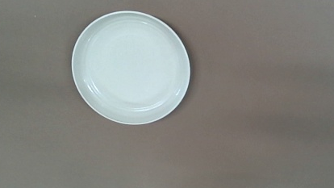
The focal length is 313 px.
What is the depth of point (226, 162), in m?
0.614
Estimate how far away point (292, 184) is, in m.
0.631
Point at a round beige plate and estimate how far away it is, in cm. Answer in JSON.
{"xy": [131, 67], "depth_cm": 54.6}
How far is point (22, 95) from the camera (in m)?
0.570
